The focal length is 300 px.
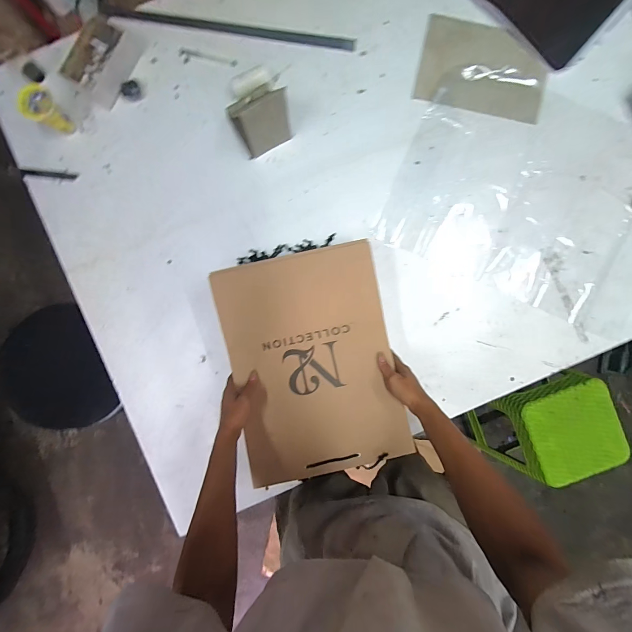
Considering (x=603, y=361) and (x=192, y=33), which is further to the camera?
(x=603, y=361)

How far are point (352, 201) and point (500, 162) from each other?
384 mm

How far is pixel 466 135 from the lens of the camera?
73.2 cm

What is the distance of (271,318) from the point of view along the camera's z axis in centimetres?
62.1

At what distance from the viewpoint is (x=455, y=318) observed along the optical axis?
28.87 inches

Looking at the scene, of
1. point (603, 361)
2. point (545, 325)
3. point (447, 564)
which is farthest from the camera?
point (603, 361)

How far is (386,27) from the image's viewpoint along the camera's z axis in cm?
73.7

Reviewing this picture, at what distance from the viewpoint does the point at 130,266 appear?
0.74 metres

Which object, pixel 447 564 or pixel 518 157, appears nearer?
pixel 447 564

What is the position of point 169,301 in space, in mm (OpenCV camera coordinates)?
(-366, -35, 741)

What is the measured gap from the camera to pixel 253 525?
1487 mm

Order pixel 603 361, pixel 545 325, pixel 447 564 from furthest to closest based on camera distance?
pixel 603 361
pixel 545 325
pixel 447 564

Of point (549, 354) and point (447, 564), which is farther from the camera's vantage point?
point (549, 354)

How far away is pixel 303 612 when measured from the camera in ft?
0.96

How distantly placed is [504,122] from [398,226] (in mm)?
375

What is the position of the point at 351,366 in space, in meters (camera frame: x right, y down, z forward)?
(0.075, 0.109, 0.634)

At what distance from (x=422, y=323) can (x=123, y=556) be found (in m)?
1.87

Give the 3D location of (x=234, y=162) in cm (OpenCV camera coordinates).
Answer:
(-19.8, -37.3, 72.1)

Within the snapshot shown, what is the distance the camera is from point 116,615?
31.0 centimetres

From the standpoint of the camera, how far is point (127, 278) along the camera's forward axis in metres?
0.74

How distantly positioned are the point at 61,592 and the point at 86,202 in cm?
195.3

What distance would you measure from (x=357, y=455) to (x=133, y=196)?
0.80 m

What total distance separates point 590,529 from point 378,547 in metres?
1.49
